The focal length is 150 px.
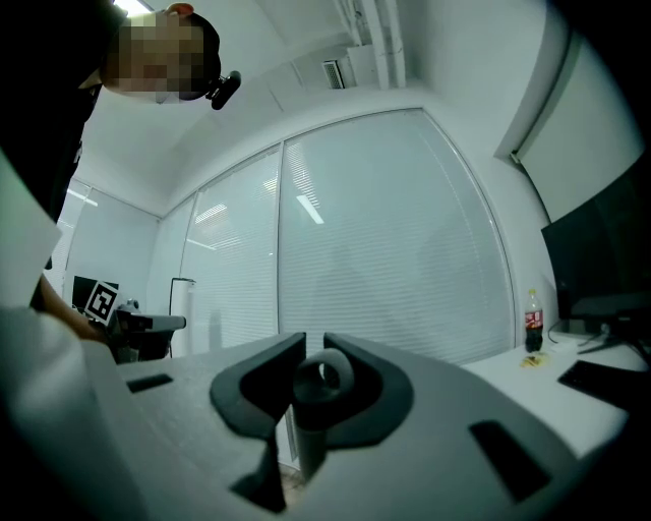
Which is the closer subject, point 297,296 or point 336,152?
point 297,296

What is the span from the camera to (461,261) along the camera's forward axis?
1.742ft

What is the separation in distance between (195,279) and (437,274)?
1.602 meters

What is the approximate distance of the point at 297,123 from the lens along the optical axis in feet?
3.493

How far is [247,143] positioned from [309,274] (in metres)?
1.508

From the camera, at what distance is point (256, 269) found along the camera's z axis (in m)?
0.855

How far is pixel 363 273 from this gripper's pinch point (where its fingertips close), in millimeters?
593

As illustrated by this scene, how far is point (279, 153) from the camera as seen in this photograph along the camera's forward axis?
1.035 metres

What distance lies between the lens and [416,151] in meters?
0.693

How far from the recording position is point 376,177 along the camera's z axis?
0.739 meters

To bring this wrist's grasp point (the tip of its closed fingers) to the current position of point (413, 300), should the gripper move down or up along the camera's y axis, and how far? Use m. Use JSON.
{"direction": "down", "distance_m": 0.113}

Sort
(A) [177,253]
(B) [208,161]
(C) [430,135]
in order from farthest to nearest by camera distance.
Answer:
1. (B) [208,161]
2. (A) [177,253]
3. (C) [430,135]

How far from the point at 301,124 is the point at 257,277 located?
4.188 ft

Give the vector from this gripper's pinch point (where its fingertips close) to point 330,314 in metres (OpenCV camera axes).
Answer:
(0.049, 0.192, 0.568)

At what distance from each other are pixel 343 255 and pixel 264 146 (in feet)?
3.981

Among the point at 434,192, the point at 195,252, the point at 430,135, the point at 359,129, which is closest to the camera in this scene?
the point at 434,192

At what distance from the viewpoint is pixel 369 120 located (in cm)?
84.6

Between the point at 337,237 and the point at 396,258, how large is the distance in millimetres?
292

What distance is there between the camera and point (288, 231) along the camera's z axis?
2.757 feet

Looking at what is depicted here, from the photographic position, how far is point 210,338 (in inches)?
35.02

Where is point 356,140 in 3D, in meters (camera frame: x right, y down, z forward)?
(0.231, -0.780, 0.837)

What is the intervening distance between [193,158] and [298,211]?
264.0 centimetres

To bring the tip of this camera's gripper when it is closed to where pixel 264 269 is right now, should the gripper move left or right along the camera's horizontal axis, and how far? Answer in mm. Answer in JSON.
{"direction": "left", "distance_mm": 307}

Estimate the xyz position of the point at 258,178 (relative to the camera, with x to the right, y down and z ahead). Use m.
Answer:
(-0.472, -0.628, 1.045)

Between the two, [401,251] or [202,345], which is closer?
[401,251]

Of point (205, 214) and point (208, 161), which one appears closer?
point (205, 214)

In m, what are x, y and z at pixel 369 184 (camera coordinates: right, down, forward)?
(0.258, -0.403, 0.744)
